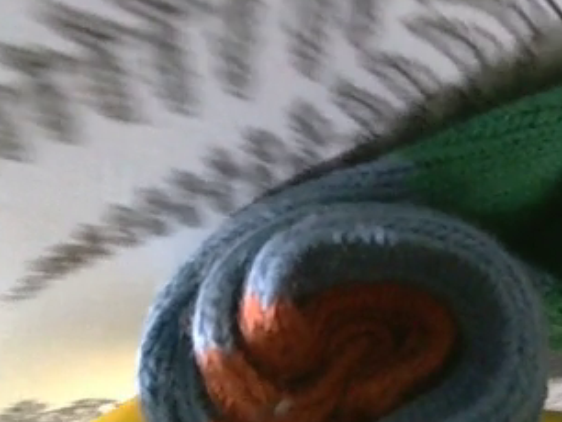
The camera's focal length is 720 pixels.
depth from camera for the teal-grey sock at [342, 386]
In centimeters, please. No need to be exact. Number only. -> 6
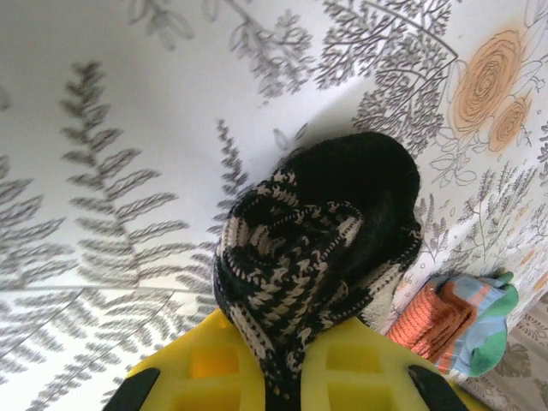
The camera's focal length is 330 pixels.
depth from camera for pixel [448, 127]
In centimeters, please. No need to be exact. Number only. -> 13
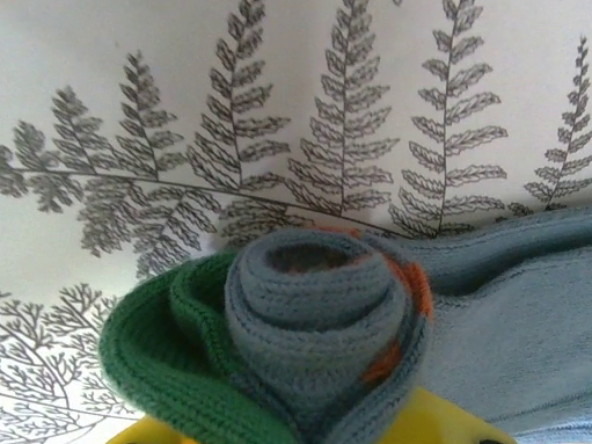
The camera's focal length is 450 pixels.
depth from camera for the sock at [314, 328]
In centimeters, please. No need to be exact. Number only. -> 7
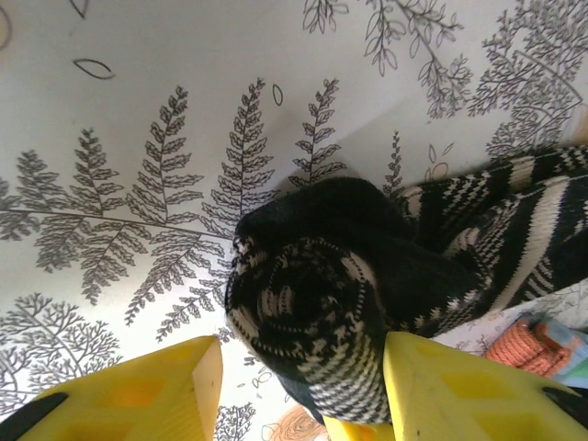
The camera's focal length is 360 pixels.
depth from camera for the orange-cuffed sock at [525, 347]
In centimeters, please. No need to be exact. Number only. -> 21
